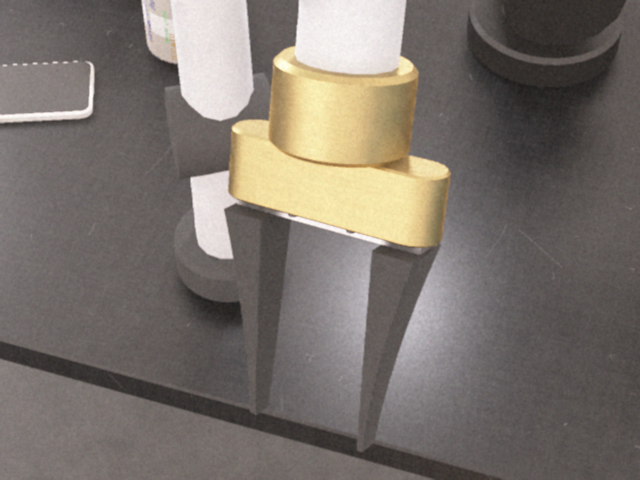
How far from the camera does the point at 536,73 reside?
48.79 inches

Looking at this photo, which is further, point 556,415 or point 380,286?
point 556,415

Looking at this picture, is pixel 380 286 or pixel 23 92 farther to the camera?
pixel 23 92

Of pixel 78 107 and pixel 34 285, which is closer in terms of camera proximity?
pixel 34 285

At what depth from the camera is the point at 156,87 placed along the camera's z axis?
49.37 inches

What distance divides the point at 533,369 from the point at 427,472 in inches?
4.55

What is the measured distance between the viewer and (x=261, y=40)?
1296 mm

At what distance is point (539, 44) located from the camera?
1.241 m

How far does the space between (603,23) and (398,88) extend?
59.7 centimetres

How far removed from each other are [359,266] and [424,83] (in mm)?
224

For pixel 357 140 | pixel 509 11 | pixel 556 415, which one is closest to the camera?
pixel 357 140

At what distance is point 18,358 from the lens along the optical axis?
1.083m

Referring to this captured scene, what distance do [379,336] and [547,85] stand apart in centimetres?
60.0

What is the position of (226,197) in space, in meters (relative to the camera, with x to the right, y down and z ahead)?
(-0.069, -0.031, 1.024)

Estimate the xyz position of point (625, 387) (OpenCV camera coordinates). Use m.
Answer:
(0.230, 0.111, 1.042)

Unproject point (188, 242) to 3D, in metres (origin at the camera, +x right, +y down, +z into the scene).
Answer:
(-0.103, 0.002, 1.089)

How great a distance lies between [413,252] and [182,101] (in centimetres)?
33.2

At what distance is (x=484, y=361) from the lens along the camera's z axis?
1.058m

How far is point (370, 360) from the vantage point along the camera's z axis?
0.715 meters

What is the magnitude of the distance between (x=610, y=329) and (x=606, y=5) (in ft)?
0.974

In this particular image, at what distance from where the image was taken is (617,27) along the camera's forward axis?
125.6 cm

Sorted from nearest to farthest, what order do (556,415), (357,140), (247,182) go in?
(357,140), (247,182), (556,415)

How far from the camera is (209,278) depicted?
3.512 ft
